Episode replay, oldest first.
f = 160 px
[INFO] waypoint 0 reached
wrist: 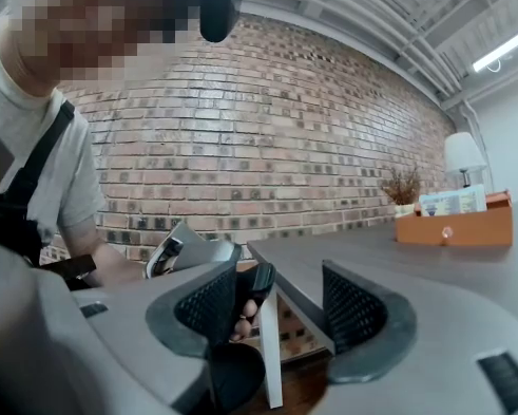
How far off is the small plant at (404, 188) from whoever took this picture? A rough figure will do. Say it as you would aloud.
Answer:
five hundred twenty-seven millimetres
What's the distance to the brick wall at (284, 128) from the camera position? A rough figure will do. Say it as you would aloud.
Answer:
six hundred eighty-eight millimetres
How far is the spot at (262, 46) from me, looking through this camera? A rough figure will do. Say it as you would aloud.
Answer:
seven hundred three millimetres
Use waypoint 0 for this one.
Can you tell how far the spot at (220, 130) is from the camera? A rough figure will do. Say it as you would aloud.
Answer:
six hundred thirty millimetres
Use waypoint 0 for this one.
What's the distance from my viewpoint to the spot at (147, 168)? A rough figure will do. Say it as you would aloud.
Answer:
five hundred sixty-three millimetres
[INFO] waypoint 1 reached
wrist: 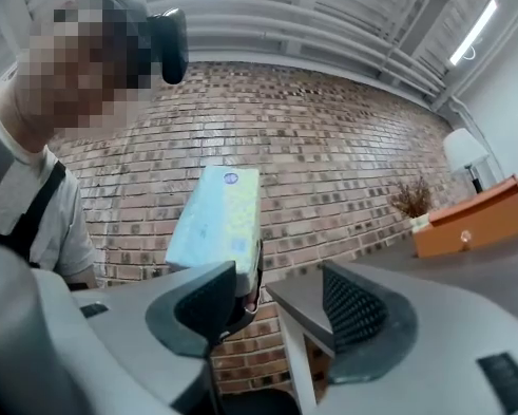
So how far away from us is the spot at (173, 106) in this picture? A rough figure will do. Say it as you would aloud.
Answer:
eight hundred ten millimetres
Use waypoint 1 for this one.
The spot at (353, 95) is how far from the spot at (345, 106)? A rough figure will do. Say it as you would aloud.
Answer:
two hundred ninety-three millimetres
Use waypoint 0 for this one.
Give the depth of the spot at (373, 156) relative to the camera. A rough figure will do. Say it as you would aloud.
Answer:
seven hundred ninety-six millimetres
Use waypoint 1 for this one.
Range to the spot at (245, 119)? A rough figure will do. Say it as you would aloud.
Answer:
eight hundred twenty-four millimetres
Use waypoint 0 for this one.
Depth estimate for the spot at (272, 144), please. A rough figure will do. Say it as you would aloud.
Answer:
six hundred seventy-one millimetres
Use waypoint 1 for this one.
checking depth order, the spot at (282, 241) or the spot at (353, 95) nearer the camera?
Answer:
the spot at (282, 241)
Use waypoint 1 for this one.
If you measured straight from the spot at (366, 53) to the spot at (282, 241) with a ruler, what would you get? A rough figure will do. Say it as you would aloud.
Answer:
two thousand two hundred fourteen millimetres
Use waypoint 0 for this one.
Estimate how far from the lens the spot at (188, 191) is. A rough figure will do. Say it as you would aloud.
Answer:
five hundred ninety-one millimetres
